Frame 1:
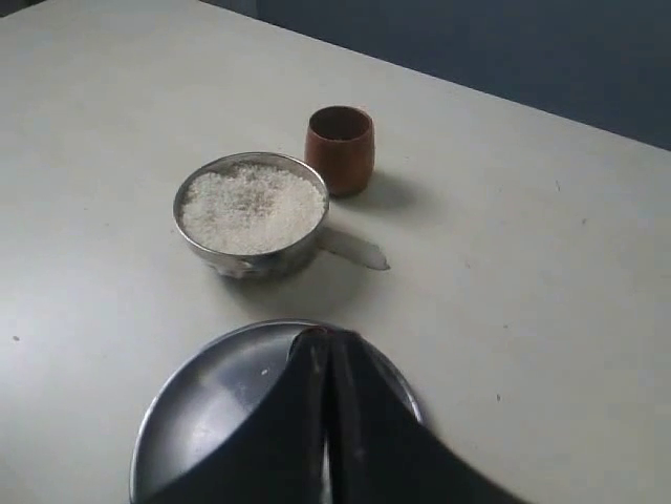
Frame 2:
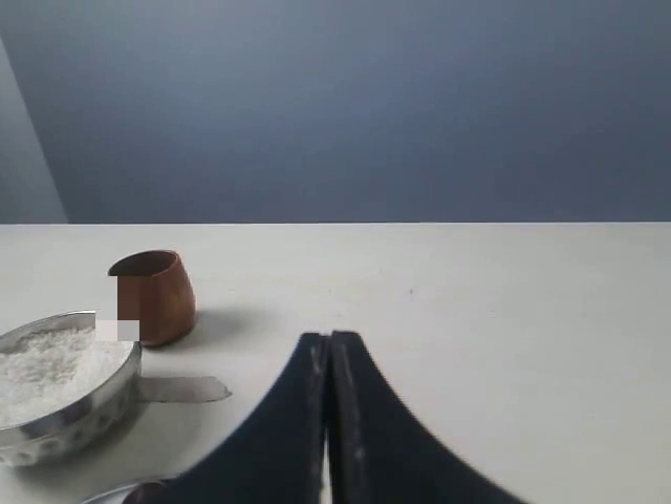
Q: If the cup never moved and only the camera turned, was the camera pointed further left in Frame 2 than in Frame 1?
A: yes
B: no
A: B
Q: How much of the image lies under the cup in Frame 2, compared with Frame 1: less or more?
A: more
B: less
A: B
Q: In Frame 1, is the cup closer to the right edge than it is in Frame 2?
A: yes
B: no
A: A
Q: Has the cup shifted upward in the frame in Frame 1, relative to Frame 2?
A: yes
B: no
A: A
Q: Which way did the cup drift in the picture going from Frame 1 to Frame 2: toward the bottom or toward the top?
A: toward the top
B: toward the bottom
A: B
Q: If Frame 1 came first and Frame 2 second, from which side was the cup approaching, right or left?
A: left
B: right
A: B
